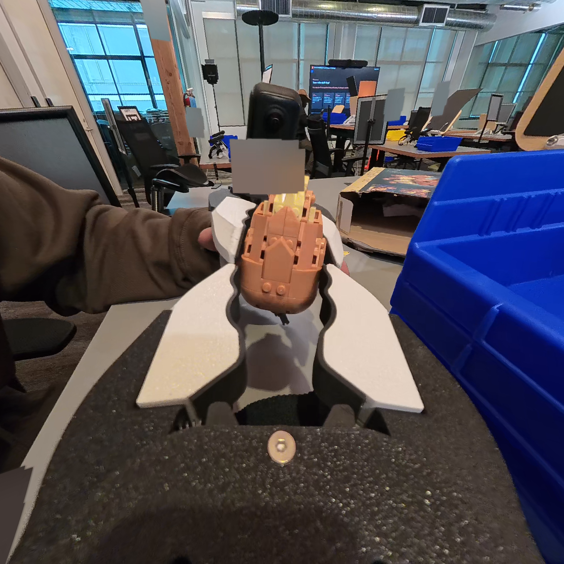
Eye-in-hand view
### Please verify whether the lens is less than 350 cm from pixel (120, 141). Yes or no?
Yes

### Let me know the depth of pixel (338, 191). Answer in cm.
Approx. 74.1 cm

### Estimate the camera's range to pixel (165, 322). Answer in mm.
Approx. 86 mm

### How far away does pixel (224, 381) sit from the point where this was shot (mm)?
Approx. 68 mm

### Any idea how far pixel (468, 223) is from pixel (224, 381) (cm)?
Approx. 18.1 cm

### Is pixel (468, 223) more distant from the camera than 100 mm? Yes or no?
Yes

